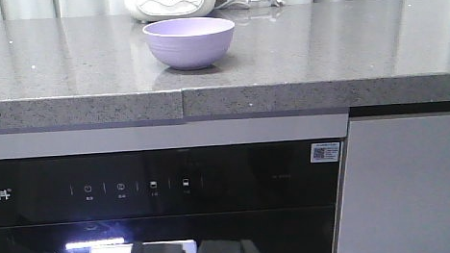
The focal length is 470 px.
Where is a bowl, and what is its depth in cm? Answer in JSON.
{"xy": [187, 44], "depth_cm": 64.1}
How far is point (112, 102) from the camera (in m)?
0.618
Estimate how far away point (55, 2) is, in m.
1.210
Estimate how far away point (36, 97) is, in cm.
62.0
